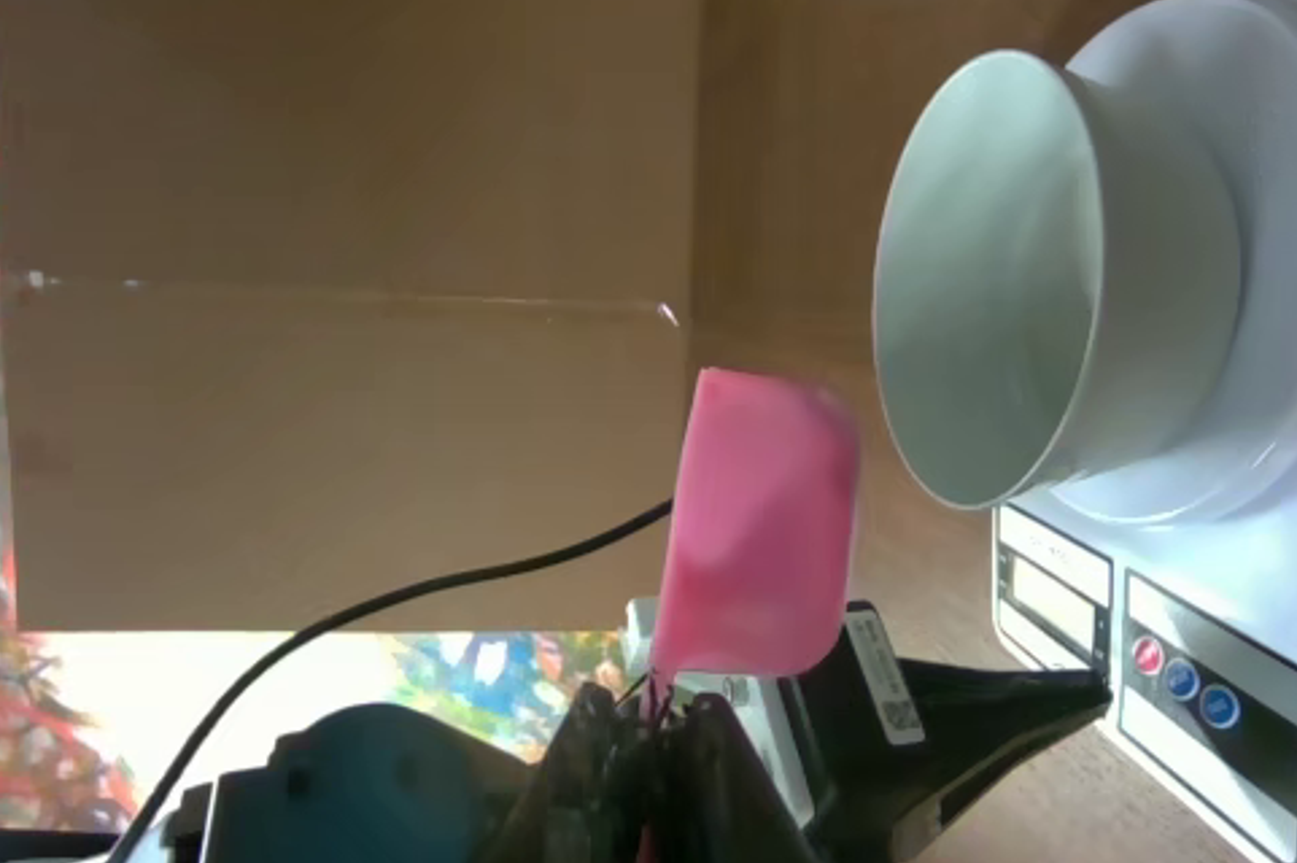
If the camera turned toward the bowl located at 1058,262 and badly overshot, from which edge of the view would the bowl located at 1058,262 leave, left or right?
=> left
Which way should the gripper drift, left or right, to bump into the scale located at 1206,573?
=> right
